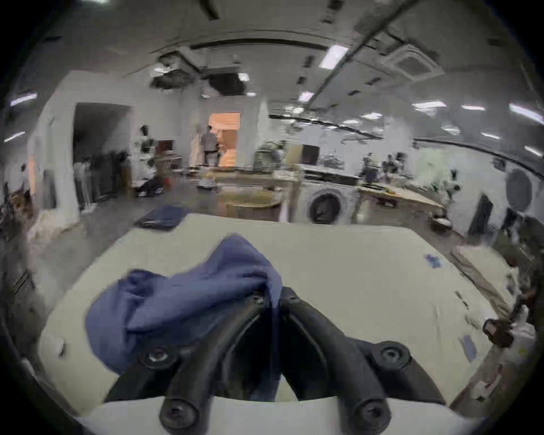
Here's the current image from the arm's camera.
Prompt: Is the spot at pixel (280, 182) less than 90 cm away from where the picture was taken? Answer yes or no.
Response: No.

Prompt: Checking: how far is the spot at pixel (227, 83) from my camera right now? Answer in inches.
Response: About 149.8 in.

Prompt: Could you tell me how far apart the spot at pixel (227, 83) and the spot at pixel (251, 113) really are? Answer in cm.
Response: Approximately 169.1 cm.

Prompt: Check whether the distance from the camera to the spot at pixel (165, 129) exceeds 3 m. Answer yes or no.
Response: Yes.

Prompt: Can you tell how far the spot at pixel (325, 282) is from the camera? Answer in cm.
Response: Approximately 58.6 cm.

